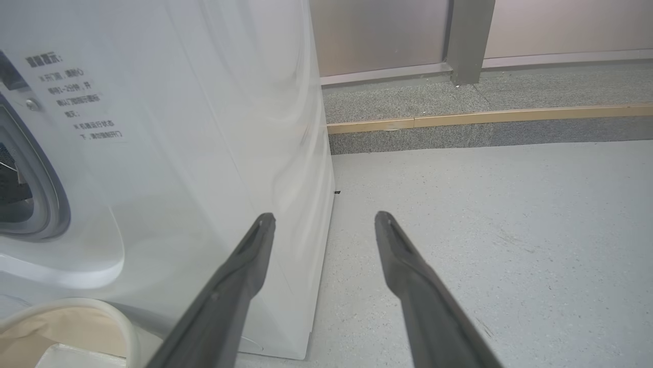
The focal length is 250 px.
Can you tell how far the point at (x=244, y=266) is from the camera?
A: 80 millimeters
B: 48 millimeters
A: 80 millimeters
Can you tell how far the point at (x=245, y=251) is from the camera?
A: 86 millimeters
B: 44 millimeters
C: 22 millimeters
A: 86 millimeters
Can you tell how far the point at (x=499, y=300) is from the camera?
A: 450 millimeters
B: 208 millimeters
A: 450 millimeters
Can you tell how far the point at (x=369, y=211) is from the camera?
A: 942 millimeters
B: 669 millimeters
B: 669 millimeters
